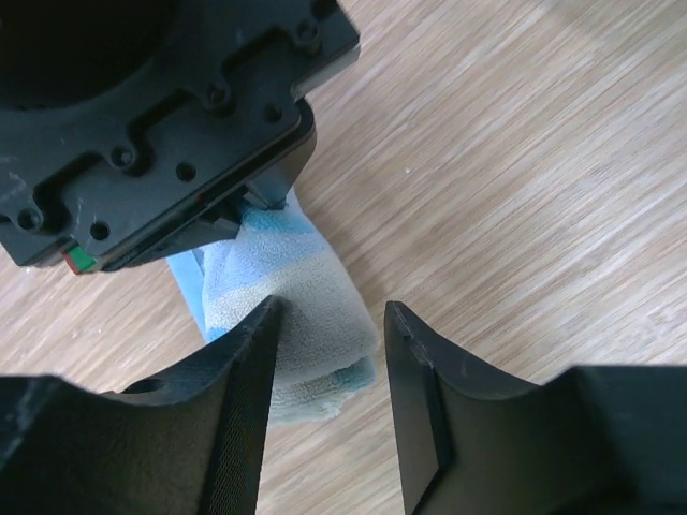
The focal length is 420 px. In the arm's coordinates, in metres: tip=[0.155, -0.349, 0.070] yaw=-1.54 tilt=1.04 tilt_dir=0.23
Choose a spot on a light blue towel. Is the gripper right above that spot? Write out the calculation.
Light blue towel: pixel (280, 256)
Going straight down, the gripper lands at: (342, 311)
Offset right in the picture ≈ -0.020 m
Offset up in the picture ≈ 0.021 m
Picture right, in the arm's axes = (cos(yaw), sin(yaw)) = (cos(-1.54), sin(-1.54)) = (0.031, -1.000)
Picture up, in the arm's axes = (-sin(yaw), cos(yaw)) = (1.000, 0.031)
Move = offset right · picture right + offset up · picture up = -0.020 · (0.031, -1.000) + 0.021 · (1.000, 0.031) = (0.020, 0.021) m
Goal = tip + move = (0.155, -0.349) + (0.020, 0.021) = (0.175, -0.328) m
Distance to move = √(0.020² + 0.021²) = 0.029 m
Lined up (within 0.02 m)? 0.029 ≥ 0.02, so no
